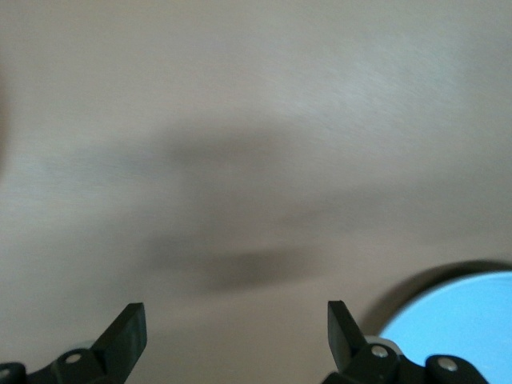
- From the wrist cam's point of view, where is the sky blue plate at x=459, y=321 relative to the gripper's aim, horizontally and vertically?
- 16.8 centimetres right / 4.8 centimetres down
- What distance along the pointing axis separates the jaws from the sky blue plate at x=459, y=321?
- Roughly 6.7 centimetres
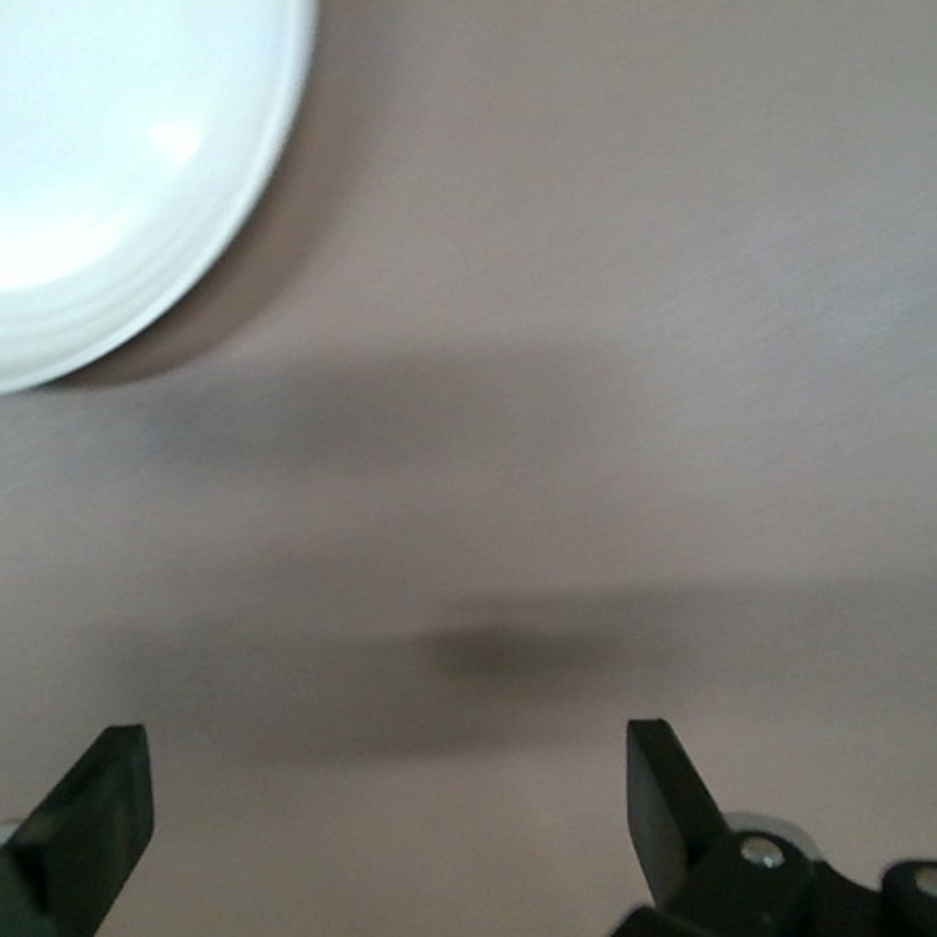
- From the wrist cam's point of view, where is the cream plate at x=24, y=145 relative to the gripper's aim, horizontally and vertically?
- 10.3 centimetres left / 13.2 centimetres up
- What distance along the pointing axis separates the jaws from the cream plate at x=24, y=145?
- Roughly 7.1 centimetres
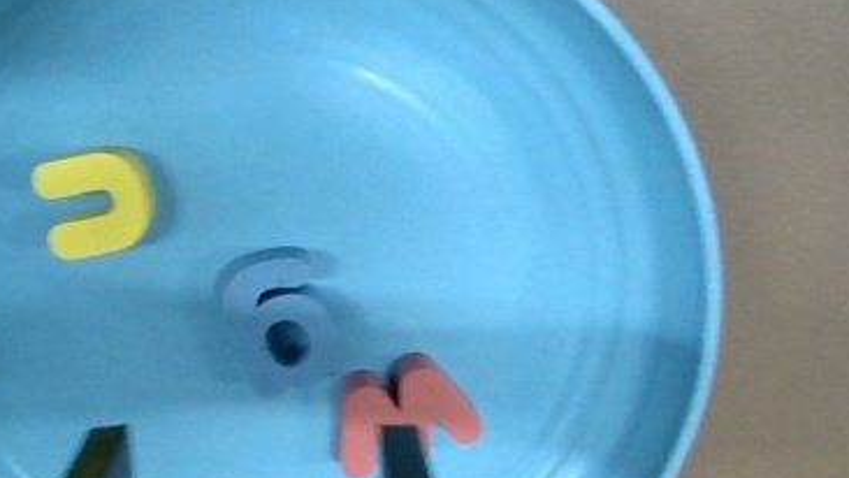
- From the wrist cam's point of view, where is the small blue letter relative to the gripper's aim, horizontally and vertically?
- 0.4 centimetres right / 1.4 centimetres up
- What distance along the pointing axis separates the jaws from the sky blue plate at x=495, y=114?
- Roughly 4.7 centimetres
